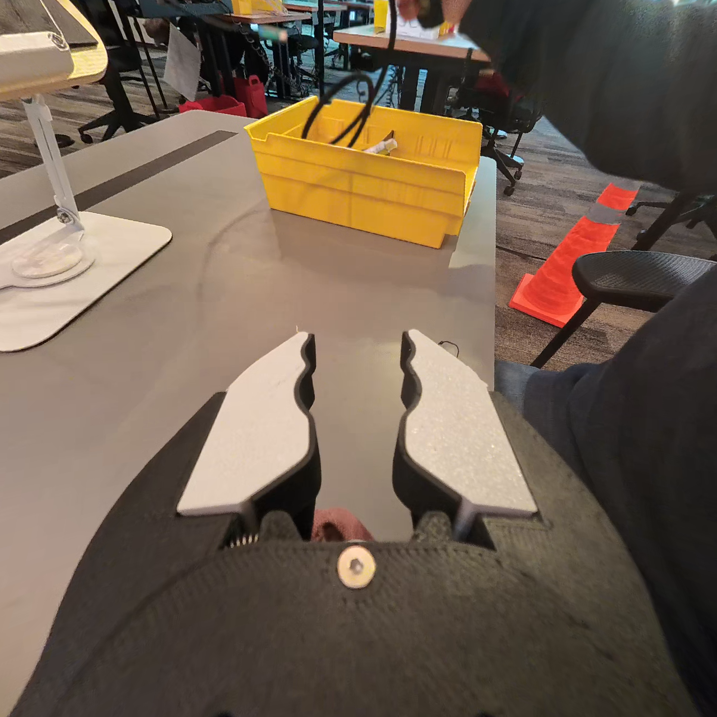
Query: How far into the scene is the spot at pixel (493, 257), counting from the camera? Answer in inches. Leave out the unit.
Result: 16.4
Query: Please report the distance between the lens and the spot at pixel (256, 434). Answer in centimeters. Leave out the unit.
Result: 7.7
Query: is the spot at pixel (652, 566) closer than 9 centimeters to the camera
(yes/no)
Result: No
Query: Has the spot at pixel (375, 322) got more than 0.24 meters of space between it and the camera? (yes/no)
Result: Yes
